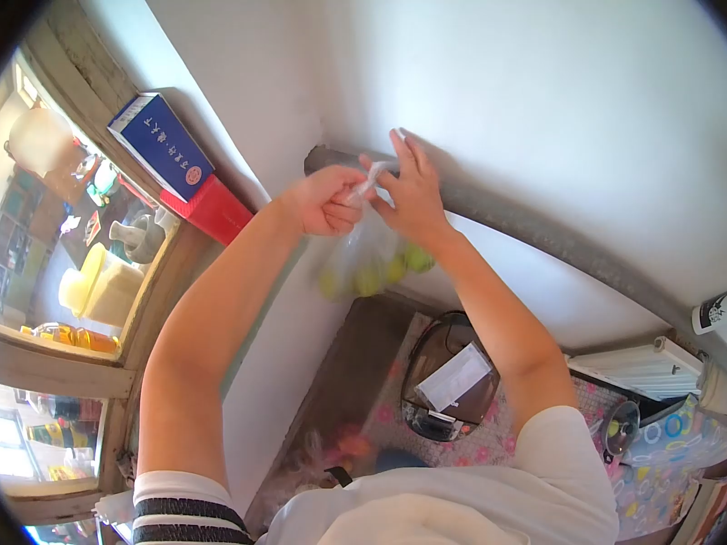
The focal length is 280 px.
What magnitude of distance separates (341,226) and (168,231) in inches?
14.59

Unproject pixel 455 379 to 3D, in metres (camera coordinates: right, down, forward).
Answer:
(0.237, 0.278, 0.660)

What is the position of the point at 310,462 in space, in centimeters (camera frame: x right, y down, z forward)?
(-28.0, 96.6, 116.9)

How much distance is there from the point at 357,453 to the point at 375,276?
1132mm

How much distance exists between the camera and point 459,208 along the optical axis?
379 mm

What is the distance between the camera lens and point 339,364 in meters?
1.281

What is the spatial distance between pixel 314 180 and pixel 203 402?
0.261 meters

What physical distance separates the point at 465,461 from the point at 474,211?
0.866 m

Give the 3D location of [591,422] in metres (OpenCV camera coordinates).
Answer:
(0.912, 0.596, 0.711)

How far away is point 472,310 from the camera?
0.343 metres

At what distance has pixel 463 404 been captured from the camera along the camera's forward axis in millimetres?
645

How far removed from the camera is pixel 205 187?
337 millimetres

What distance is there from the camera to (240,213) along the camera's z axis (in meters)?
0.415

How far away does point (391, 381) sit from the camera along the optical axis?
0.875 m

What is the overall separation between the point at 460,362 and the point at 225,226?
0.624m

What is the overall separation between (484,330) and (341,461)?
1275mm

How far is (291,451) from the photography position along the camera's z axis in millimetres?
1202

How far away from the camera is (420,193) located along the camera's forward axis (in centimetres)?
34.6
